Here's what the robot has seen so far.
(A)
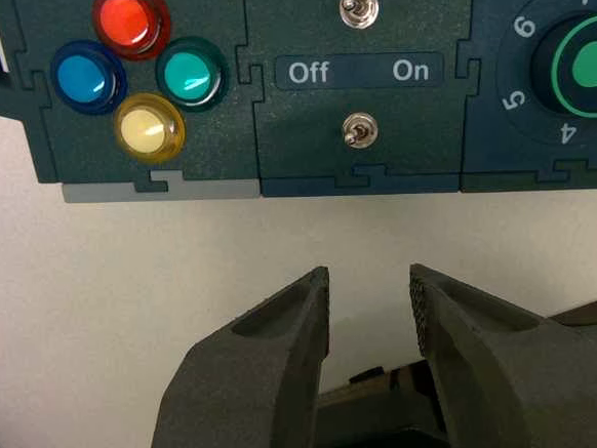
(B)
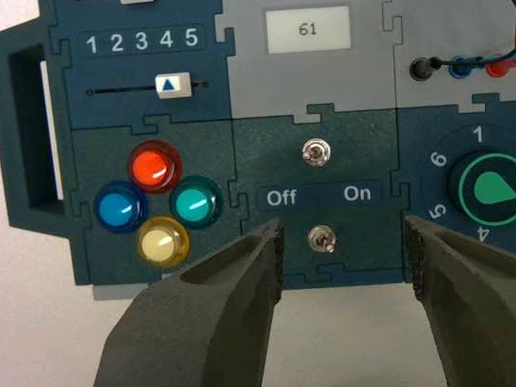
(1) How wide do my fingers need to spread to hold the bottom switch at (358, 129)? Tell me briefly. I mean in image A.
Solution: roughly 16 millimetres
